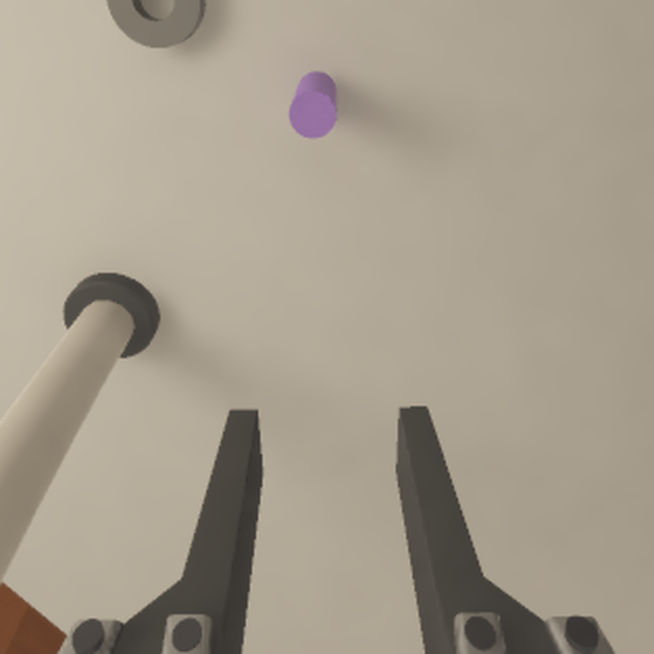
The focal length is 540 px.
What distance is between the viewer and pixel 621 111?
1.395ft

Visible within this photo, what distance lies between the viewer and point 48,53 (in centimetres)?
40.3

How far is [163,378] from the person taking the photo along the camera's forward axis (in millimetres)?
593

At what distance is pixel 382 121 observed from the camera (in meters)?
0.43

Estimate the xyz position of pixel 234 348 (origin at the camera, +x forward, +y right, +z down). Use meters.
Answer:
(0.569, -0.096, 0.018)

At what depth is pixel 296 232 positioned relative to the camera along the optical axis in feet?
1.61

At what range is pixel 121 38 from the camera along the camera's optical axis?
396 mm

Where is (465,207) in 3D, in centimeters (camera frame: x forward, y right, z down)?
(47.6, 12.3, -10.9)

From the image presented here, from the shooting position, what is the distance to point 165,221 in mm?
488

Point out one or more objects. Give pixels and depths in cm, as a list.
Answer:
- cylinder (313, 105): 34.4 cm

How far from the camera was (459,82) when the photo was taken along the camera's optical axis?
41.3 cm
